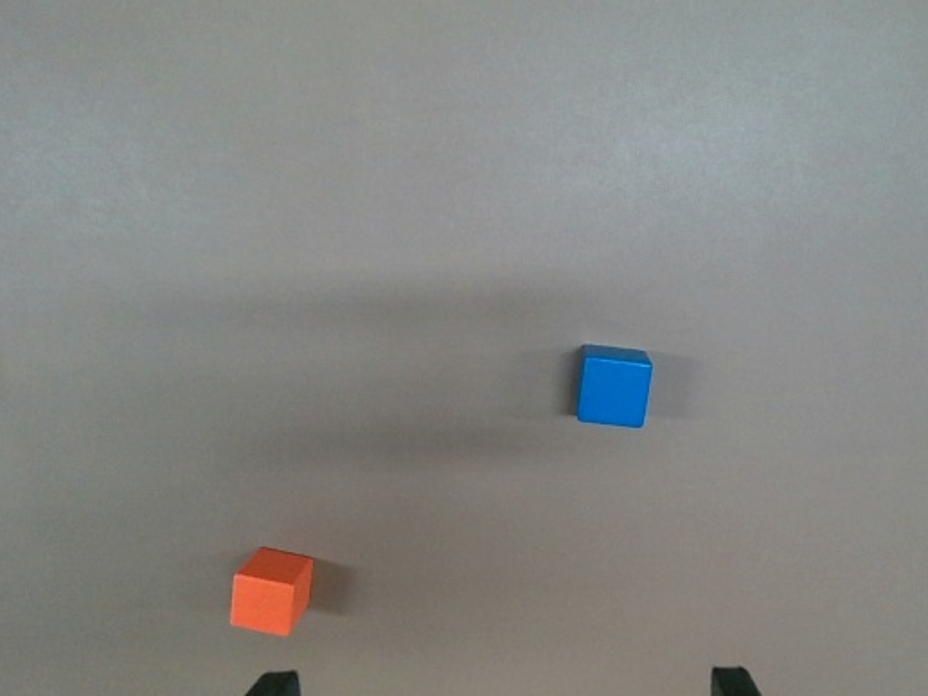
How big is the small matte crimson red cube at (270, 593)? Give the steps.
Physical size ~ 6.8 cm
Endpoints: (263, 632), (279, 550)
Size in the image = sqrt((279 - 263)**2 + (632 - 550)**2) = 84 px
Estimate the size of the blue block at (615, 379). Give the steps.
Physical size ~ 5.6 cm
Endpoints: (610, 423), (619, 348)
Size in the image = sqrt((619 - 610)**2 + (423 - 348)**2) = 76 px
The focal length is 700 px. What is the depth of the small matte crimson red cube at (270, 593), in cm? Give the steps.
Depth = focal length * physical size / size in the image = 700 * 6.8 / 84 = 56.7 cm
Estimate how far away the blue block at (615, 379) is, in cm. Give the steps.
Depth = focal length * physical size / size in the image = 700 * 5.6 / 76 = 51.6 cm
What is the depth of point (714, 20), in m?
0.48
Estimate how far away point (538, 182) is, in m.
0.51
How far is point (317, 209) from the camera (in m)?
0.52
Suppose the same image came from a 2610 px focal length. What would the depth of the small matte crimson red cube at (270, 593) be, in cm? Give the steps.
Depth = focal length * physical size / size in the image = 2610 * 6.8 / 84 = 211.3 cm
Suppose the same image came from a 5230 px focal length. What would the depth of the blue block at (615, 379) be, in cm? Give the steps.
Depth = focal length * physical size / size in the image = 5230 * 5.6 / 76 = 385.4 cm
